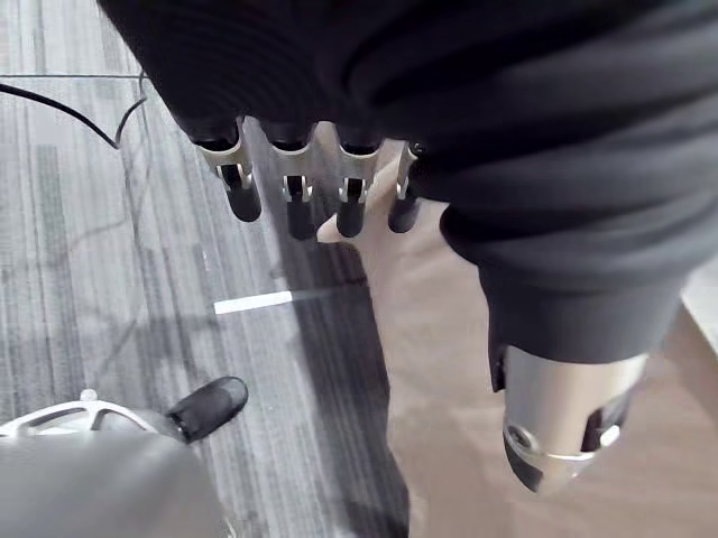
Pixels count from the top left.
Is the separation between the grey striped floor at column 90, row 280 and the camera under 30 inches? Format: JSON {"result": true}
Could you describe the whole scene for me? A black robotic hand with metallic finger joints reaches in from the top and right of the view. Below it are a grey striped floor with a black cable and a white strip, and a large tan sheet with an uneven edge. A smooth grey object sits in the bottom left corner, next to a rounded black part.
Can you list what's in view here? Robot hand, striped grey floor, black cable, white strip, brown paper-like sheet, grey object with a black caster-like part
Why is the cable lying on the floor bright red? The cable on the floor is actually black, not red.
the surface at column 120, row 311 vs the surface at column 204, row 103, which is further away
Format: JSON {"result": "surface at column 120, row 311"}
